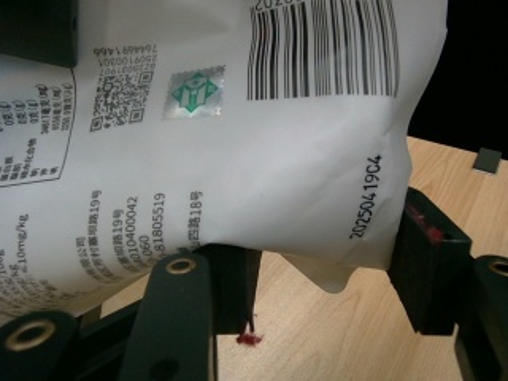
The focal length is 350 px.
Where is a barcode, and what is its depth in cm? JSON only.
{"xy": [323, 45], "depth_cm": 6.5}
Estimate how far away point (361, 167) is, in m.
0.065
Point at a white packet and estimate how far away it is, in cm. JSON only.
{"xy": [216, 134], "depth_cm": 6.8}
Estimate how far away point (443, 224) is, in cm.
7.5
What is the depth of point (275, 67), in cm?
6.7
